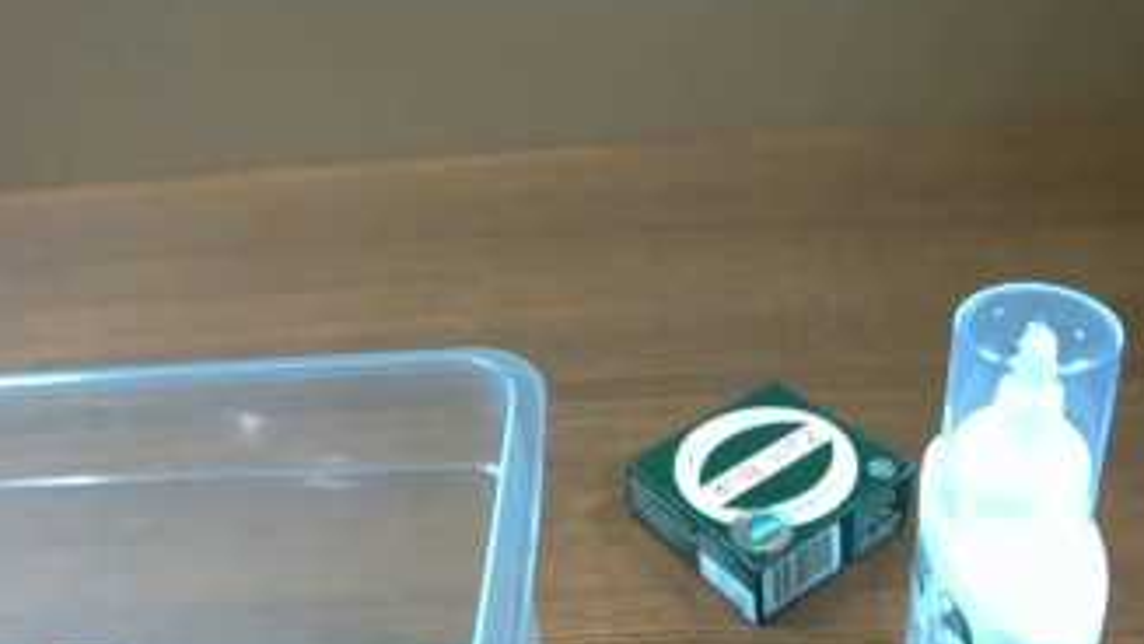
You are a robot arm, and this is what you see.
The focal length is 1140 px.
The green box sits 13.4 inches from the camera.
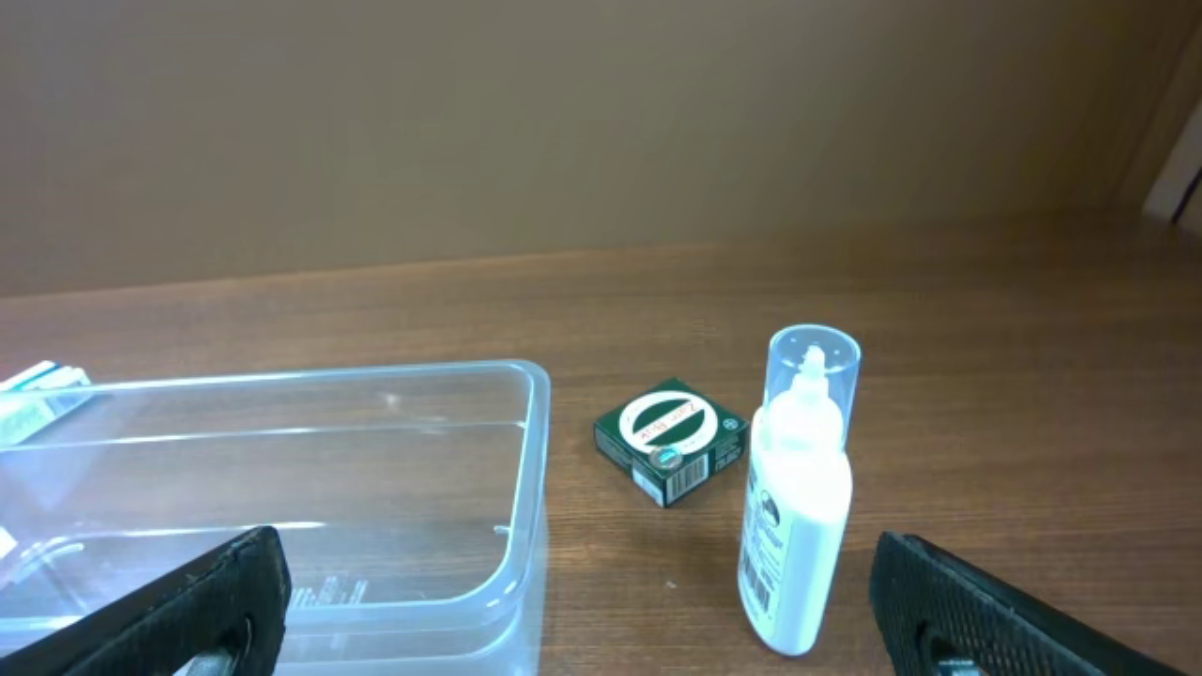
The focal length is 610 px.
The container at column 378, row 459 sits 15.0 inches from the camera.
